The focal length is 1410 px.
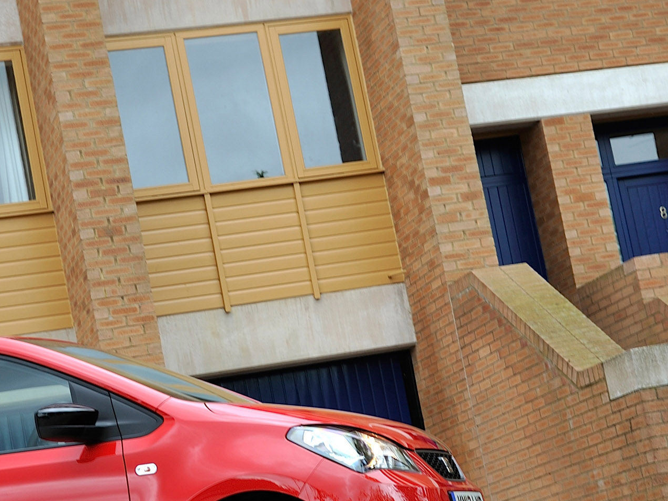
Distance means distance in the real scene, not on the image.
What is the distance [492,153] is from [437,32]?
7.45ft

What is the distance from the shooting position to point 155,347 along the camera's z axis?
42.2 ft

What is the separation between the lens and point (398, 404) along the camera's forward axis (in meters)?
15.2

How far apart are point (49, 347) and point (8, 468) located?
2.34 feet

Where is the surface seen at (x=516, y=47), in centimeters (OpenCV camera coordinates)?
(209, -231, 1640)

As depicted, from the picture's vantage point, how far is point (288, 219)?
15.1 m

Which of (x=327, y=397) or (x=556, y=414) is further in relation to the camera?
(x=327, y=397)

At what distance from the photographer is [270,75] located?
1553 centimetres

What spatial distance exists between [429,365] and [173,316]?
2712 millimetres

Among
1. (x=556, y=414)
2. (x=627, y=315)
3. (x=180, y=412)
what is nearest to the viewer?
(x=180, y=412)

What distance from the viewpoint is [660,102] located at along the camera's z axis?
16.8 m

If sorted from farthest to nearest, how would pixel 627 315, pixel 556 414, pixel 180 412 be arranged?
pixel 627 315 → pixel 556 414 → pixel 180 412

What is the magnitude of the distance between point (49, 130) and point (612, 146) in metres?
7.03

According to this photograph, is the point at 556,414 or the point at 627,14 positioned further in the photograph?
the point at 627,14

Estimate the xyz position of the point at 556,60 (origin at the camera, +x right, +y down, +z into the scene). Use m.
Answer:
(2.55, -2.18, 16.50)

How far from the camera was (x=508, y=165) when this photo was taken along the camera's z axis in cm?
1671

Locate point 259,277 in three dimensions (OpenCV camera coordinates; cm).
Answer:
(-78, 28, 1483)

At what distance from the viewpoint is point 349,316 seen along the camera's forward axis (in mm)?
14888

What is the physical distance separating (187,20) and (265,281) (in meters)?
2.98

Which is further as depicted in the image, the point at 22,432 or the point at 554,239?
the point at 554,239

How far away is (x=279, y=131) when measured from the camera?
15.4 meters

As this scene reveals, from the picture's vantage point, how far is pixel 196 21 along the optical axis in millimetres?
15375

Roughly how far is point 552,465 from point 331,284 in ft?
12.1
